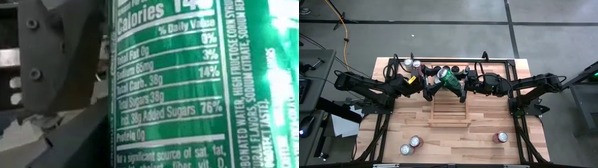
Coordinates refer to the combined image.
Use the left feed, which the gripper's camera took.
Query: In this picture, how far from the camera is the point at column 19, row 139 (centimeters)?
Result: 301.4 centimeters.
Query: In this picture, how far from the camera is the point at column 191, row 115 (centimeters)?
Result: 7.1 centimeters.
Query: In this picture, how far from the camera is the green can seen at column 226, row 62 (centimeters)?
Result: 7.2 centimeters.
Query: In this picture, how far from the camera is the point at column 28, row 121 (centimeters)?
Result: 297.6 centimeters.
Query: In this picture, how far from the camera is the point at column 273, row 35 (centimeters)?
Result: 7.3 centimeters.
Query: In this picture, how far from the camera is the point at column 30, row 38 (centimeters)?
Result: 17.2 centimeters.
